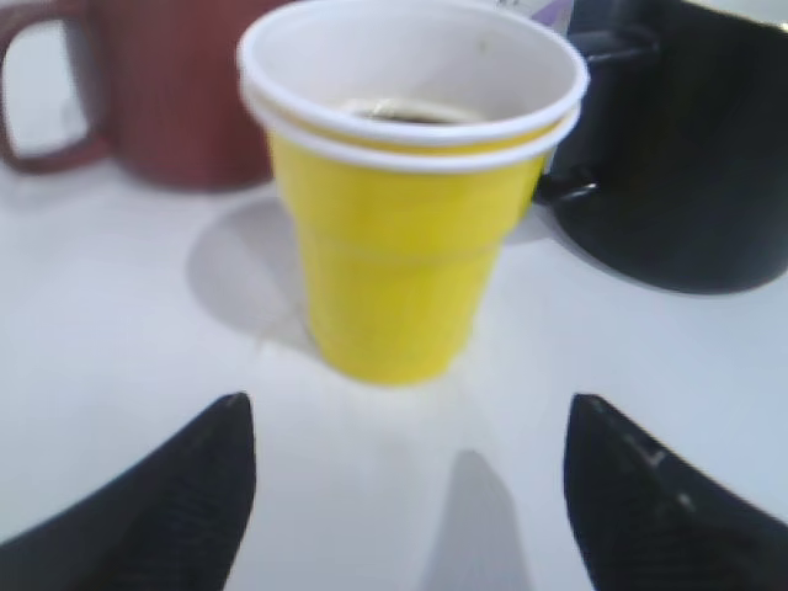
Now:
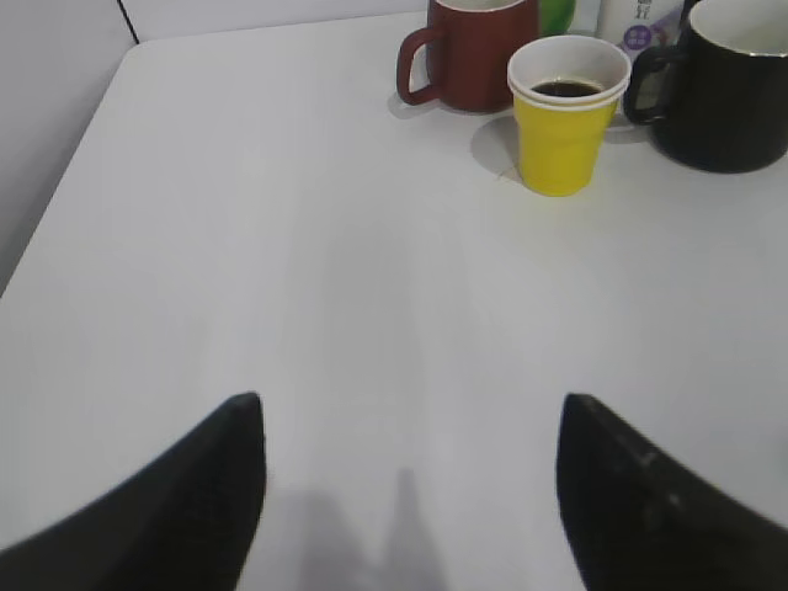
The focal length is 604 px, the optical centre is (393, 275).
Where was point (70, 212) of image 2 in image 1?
out of view
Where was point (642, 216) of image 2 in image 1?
hidden
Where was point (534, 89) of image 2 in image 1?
[327, 123]
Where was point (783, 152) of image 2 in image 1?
out of view
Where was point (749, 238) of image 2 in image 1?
out of view
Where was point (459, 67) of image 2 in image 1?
[142, 84]
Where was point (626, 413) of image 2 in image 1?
out of view
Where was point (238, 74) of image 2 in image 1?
out of view
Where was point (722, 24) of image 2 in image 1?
out of view
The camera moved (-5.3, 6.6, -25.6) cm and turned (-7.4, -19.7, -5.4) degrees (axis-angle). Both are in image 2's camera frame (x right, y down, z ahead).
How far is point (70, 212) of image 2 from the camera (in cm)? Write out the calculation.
Same point in image 1: out of view, so can't triangulate
Depth by eye ≈ 45.0 cm
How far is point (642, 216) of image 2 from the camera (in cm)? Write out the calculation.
Same point in image 1: hidden, so can't triangulate
Depth by eye ≈ 38.9 cm
